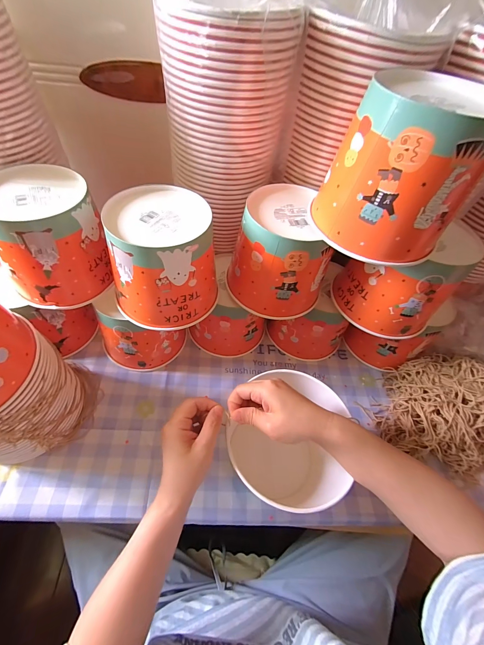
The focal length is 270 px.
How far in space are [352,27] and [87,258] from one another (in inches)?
15.81

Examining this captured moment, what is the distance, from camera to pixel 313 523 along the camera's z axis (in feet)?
1.30

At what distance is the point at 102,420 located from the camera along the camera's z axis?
17.14 inches

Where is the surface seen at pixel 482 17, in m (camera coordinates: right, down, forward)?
(0.251, -0.320, 0.313)

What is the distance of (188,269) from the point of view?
13.11 inches

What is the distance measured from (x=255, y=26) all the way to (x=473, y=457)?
0.66m

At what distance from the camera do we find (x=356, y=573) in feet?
1.53

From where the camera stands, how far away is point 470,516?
27.6cm

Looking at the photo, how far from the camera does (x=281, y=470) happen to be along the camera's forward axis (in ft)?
1.53

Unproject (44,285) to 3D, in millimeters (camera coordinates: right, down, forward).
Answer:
(-273, -50, 359)

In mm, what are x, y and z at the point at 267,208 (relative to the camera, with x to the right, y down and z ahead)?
(32, -156, 383)

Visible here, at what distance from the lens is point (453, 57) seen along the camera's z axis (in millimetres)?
338

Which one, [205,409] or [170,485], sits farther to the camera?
[205,409]

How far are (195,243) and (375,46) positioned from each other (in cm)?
27.5

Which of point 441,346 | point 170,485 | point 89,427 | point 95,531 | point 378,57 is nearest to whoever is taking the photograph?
point 170,485

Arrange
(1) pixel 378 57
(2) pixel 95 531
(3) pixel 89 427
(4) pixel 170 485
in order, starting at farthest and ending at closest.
(2) pixel 95 531, (3) pixel 89 427, (1) pixel 378 57, (4) pixel 170 485

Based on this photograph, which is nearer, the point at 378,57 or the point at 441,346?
the point at 378,57

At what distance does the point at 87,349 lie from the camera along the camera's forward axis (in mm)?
504

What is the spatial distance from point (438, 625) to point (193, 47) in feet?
2.12

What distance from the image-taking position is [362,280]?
41.4 centimetres

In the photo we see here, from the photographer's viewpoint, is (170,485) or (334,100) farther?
(334,100)

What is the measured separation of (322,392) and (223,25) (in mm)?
423

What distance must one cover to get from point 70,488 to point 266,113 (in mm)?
572
